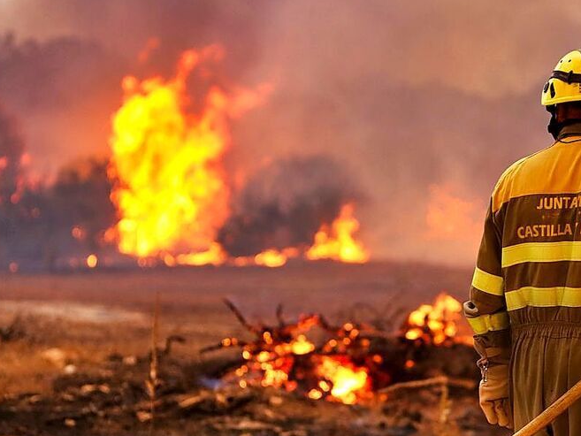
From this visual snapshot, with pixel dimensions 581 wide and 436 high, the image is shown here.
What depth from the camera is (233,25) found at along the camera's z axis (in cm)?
2658

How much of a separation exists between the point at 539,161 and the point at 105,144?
27766 millimetres

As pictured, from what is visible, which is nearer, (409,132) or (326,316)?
(326,316)

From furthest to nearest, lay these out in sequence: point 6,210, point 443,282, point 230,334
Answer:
point 6,210, point 443,282, point 230,334

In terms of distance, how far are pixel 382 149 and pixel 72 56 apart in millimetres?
11615

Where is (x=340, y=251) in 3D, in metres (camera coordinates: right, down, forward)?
(1.58, 1.07, 27.11)

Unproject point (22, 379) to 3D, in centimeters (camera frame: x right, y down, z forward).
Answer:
(-290, 176, 938)

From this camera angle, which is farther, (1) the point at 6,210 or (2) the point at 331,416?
(1) the point at 6,210

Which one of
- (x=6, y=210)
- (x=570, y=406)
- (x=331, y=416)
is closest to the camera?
(x=570, y=406)

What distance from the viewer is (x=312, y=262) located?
26232mm

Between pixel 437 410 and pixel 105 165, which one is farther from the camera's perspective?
pixel 105 165

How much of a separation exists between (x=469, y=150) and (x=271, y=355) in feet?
60.1

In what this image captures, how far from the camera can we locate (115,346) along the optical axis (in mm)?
12478

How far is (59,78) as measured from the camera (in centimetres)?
3169

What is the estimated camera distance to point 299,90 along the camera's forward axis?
89.2 ft

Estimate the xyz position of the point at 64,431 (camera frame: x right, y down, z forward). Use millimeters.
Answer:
(-1931, 1824, 7351)

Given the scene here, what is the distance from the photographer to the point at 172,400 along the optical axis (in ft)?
27.4

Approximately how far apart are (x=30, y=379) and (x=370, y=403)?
3712 millimetres

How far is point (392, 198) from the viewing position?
27.6m

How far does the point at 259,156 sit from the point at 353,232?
3.98 metres

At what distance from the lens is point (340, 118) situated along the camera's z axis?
90.2 ft

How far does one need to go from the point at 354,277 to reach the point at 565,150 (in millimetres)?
20937

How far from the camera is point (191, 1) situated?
26.9 metres
